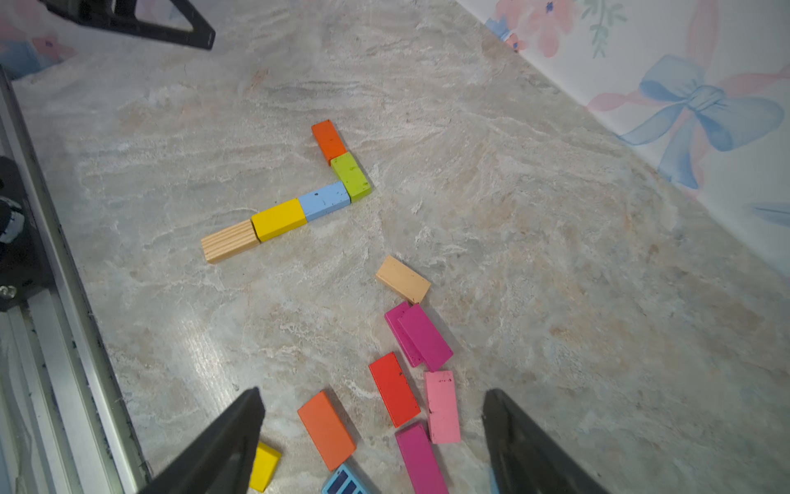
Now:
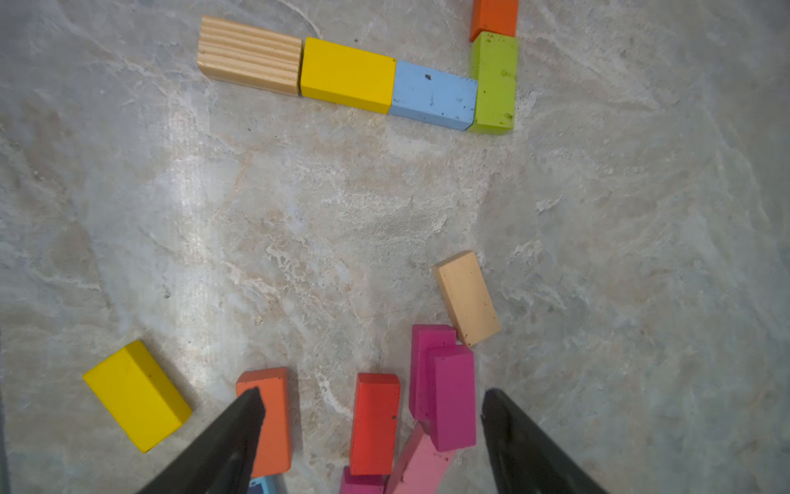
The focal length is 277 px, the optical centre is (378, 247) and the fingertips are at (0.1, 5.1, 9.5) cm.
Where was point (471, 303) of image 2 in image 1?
[403, 280]
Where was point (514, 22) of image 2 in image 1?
[344, 146]
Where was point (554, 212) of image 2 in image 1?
[424, 207]
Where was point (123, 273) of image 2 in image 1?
[209, 391]
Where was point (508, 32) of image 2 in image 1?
[343, 151]
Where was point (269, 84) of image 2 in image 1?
[243, 247]
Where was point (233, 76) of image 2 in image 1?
[225, 254]
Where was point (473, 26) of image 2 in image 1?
[327, 160]
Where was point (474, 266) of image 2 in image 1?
[394, 261]
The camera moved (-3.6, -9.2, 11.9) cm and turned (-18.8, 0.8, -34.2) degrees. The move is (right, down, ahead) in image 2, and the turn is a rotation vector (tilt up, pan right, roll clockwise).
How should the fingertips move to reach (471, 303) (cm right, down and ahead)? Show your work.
Same point in image 1: (403, 280)
Lens distortion: small
Corrected for the turn = (403, 280) rotated by (18.8, -0.8, 34.2) degrees = (403, 201)
Parallax in y = 201 - 303 = -102 px
Pixels from centre = 201 - 247 = -46 px
Depth = (focal length * move down - pixels from centre * move ahead) / parallax = (277 * (-9.2) - (-46) * 11.9) / (-102) = (-2548.4 - (-547.4)) / (-102) = -2001 / (-102) = 19.6 cm
Right of the camera ≈ 6.6 cm
Down from the camera ≈ 3.7 cm
From the fingertips = (right, down, depth) - fingertips = (6.6, 3.7, 19.6) - (0.1, 5.1, 9.5) = (6.5, -1.4, 10.1) cm
Would the fingertips close on that exact spot? no
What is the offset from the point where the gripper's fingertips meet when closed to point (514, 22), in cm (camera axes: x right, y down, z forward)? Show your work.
Same point in image 1: (344, 146)
Lens distortion: small, but non-square pixels can throw off triangulation
Estimated depth ≈ 20.0 cm
Right of the camera ≈ 9.9 cm
Down from the camera ≈ -15.2 cm
From the fingertips = (right, down, depth) - fingertips = (9.9, -15.2, 20.0) - (0.1, 5.1, 9.5) = (9.8, -20.3, 10.5) cm
Would the fingertips close on that exact spot? no
